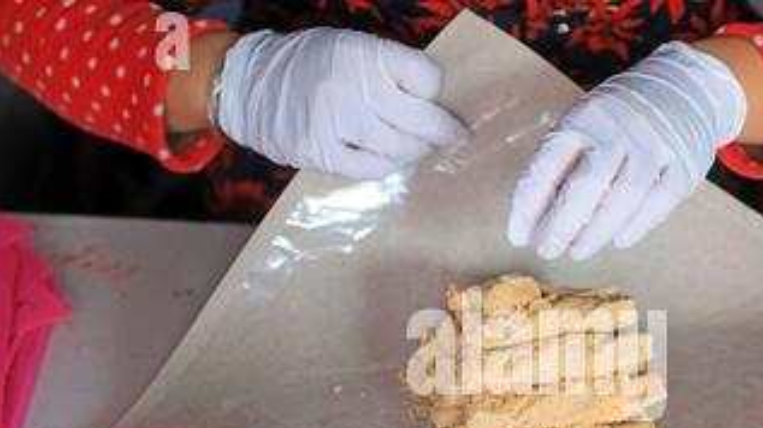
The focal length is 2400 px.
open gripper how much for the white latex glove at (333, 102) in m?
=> 0.09 metres
